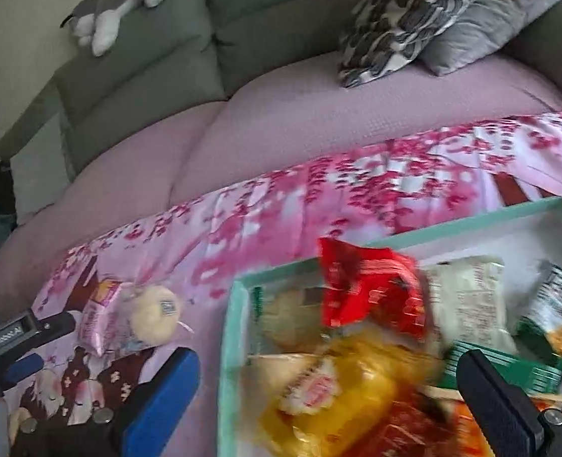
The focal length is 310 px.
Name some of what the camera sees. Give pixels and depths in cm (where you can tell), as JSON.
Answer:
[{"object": "black-and-white patterned cushion", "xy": [415, 0], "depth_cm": 35.7}, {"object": "teal-rimmed box", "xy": [231, 358], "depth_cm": 20.9}, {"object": "plush toy", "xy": [123, 0]}, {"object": "grey cushion", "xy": [495, 15]}]

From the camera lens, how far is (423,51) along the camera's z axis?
43.6cm

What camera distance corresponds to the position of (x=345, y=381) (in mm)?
146

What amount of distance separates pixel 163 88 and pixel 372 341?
106.1 centimetres

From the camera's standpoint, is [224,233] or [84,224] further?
[84,224]

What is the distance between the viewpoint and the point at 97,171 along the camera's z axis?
90.4 cm

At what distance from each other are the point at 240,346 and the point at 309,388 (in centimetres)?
8.6

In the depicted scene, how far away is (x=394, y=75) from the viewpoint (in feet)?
1.51

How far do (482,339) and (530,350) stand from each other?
0.04 meters

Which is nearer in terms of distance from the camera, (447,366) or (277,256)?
(447,366)

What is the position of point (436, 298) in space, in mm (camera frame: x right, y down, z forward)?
(99, 44, 178)

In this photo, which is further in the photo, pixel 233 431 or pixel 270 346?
pixel 270 346

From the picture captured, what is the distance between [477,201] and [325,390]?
0.22 m

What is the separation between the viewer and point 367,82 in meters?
0.47

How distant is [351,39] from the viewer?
0.48 meters

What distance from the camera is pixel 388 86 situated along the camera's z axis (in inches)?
17.54

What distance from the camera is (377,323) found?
0.20 meters

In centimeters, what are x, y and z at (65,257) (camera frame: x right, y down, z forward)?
(-45.6, 4.5, 53.2)
